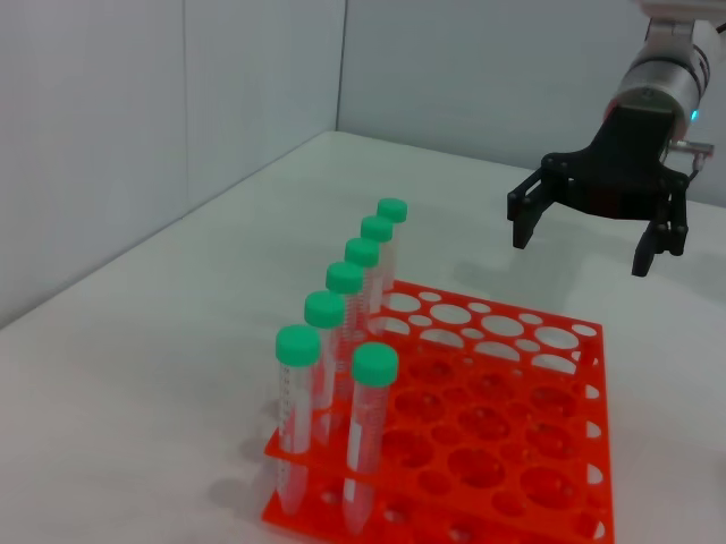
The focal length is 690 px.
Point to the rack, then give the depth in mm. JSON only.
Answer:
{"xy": [600, 363], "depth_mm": 442}

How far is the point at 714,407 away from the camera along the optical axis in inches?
19.79

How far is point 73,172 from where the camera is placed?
527 mm

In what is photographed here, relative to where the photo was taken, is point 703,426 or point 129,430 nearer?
point 129,430

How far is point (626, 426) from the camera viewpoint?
0.473 meters

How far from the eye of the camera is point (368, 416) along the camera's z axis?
12.52 inches

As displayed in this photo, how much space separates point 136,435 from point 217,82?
38.5 cm

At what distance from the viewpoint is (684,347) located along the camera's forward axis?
0.572m

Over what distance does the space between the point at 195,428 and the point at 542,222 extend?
48.6 cm

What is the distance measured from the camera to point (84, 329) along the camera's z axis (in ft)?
1.649

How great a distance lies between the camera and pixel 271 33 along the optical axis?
75.0 centimetres

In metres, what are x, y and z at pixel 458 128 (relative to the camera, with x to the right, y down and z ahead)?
(0.141, -0.199, 0.941)

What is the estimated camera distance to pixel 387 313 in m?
0.461

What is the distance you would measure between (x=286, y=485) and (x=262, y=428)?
0.268 feet

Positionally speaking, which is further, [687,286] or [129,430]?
[687,286]

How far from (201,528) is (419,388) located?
0.139 m

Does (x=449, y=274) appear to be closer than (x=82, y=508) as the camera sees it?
No

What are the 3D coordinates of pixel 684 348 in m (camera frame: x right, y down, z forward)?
(0.269, 0.060, 0.570)
